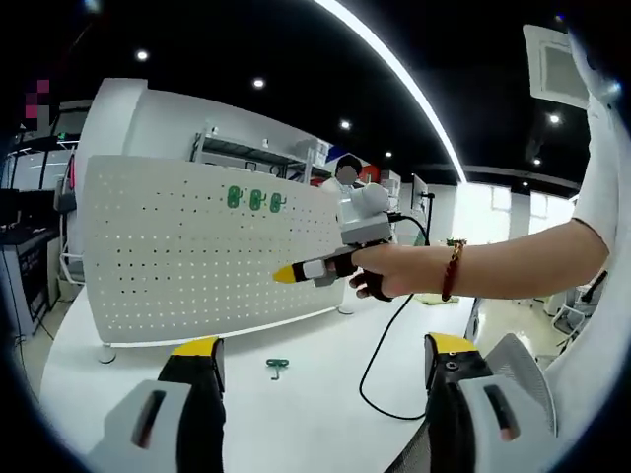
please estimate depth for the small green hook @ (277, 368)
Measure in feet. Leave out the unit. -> 1.1
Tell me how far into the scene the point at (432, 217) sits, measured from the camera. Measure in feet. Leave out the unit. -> 17.5
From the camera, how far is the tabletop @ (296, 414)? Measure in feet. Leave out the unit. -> 0.8
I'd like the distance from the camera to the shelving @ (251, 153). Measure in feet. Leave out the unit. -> 7.9
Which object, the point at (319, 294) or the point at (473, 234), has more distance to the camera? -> point at (473, 234)
